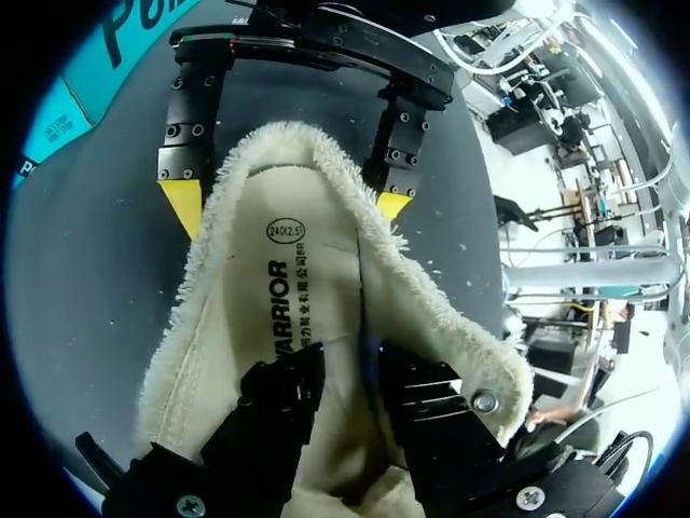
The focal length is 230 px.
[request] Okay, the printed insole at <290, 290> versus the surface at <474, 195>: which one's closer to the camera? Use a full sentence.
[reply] The nearer to the camera, of the printed insole at <290, 290> and the surface at <474, 195>, is the printed insole at <290, 290>.
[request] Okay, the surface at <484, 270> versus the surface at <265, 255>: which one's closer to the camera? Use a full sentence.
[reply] The nearer to the camera, of the surface at <484, 270> and the surface at <265, 255>, is the surface at <265, 255>.
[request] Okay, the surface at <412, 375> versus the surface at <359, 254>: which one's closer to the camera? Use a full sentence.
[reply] The nearer to the camera, of the surface at <412, 375> and the surface at <359, 254>, is the surface at <412, 375>.
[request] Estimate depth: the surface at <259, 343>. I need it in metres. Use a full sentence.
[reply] Along the camera's viewing axis, the surface at <259, 343> is 0.094 m out.
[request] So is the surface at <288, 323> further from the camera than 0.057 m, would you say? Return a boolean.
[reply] true
